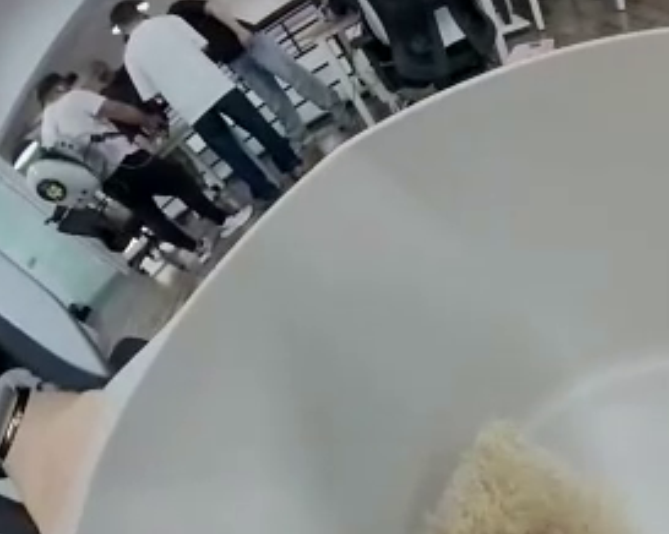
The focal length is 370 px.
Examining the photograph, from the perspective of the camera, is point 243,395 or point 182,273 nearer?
point 243,395

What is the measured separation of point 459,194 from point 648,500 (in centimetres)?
12.0

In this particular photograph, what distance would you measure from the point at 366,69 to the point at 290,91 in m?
0.845

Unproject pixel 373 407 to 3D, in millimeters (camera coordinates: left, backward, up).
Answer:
(-12, -122, -47)

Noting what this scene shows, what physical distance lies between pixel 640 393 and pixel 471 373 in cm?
6.2

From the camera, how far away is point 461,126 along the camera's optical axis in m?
0.115

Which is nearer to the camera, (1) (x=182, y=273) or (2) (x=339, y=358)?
(2) (x=339, y=358)

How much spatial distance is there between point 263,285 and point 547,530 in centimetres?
12.3

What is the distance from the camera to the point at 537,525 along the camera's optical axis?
88 mm

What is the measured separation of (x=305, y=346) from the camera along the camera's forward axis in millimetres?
121

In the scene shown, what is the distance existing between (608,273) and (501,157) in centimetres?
5.4

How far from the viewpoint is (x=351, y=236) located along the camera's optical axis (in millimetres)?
125

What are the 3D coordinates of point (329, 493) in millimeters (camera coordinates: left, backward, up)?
(6, -113, -75)

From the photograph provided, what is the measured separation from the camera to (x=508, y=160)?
0.374ft

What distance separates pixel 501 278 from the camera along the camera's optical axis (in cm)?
12.2

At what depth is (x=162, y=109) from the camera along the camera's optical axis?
2698 mm

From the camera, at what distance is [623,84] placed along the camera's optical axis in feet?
0.302

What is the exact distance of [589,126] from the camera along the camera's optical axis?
101 mm

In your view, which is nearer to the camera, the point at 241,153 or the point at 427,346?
the point at 427,346

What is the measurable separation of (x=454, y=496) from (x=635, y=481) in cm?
6.4

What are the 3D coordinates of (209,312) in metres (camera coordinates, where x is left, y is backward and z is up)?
(0.037, -0.114, -0.012)
